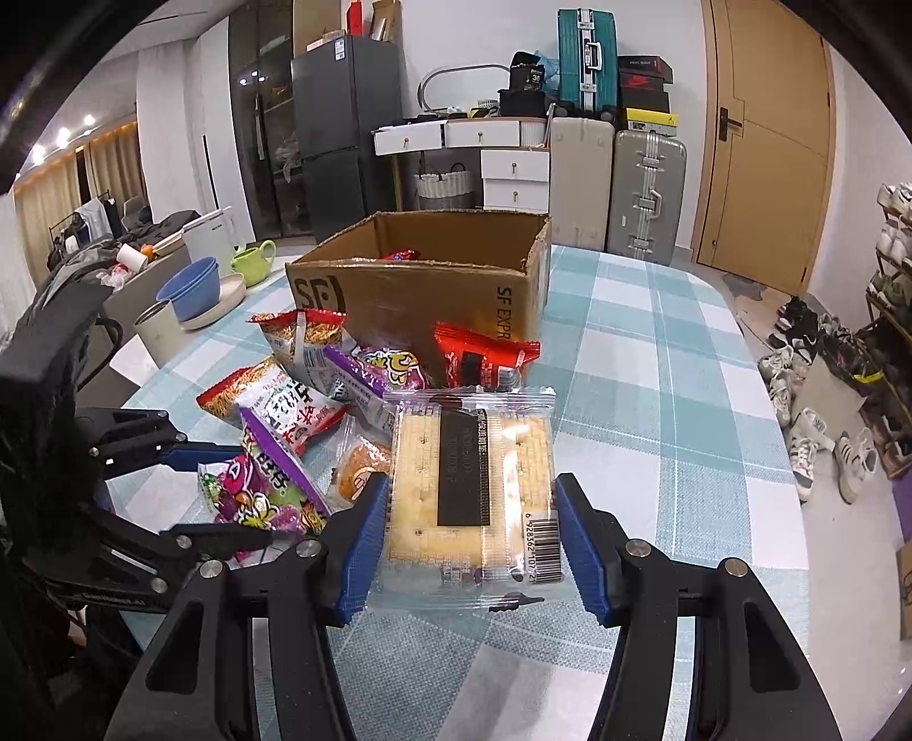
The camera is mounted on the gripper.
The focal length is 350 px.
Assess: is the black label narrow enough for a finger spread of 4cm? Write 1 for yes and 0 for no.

1

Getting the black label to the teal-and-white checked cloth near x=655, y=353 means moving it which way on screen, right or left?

right

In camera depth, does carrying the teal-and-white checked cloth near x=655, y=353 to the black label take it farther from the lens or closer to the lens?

closer

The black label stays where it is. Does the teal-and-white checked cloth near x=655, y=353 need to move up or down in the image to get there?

down

